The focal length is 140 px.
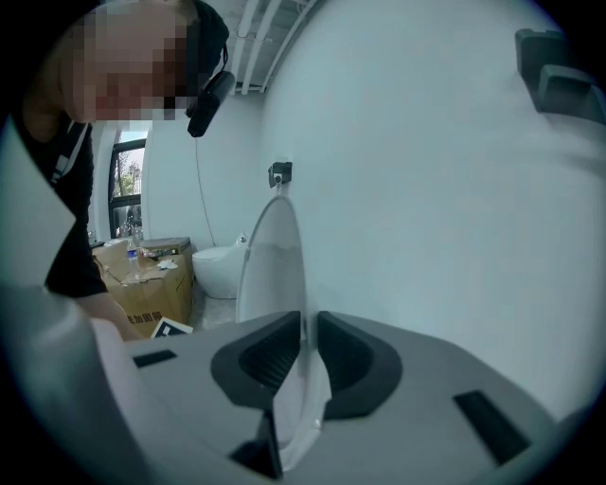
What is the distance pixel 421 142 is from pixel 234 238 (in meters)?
1.932

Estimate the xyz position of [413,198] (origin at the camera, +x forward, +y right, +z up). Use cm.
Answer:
(26.0, 23.0, 9.5)

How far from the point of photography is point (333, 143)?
46.1cm

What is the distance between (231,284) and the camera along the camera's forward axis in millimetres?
1191

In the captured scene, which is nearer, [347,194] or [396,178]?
[396,178]

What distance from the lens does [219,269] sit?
3.687 feet

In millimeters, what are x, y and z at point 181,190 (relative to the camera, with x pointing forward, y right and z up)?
(1330, -1503, 616)

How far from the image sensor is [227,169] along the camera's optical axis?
1.540m

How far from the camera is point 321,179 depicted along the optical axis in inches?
21.69

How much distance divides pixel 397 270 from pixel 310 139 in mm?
658

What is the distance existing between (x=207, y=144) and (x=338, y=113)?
180.2cm

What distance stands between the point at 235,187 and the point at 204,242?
0.799m

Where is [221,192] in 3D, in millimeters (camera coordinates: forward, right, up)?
(1566, -1065, 615)

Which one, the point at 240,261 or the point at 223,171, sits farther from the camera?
the point at 223,171

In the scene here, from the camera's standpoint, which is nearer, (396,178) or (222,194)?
(396,178)

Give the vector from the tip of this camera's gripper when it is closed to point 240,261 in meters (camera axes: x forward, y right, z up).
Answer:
(1.072, -0.570, -0.120)

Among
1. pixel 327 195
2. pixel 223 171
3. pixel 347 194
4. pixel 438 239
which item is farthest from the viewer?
pixel 223 171

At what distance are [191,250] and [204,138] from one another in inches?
54.66

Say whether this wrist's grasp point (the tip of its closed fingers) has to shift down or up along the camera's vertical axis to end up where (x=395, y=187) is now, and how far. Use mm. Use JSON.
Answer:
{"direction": "up", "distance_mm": 183}

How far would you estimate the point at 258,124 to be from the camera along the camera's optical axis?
1.569m

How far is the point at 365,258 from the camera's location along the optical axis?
1.297ft

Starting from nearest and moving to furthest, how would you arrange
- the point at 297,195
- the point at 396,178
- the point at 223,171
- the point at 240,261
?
1. the point at 396,178
2. the point at 297,195
3. the point at 240,261
4. the point at 223,171

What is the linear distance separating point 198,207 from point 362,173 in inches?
73.06

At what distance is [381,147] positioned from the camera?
306mm

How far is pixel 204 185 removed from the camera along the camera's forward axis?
1453mm

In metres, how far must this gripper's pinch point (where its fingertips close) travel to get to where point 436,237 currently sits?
0.294

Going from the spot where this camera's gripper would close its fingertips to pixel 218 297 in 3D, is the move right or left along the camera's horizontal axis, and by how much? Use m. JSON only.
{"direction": "left", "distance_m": 0.862}
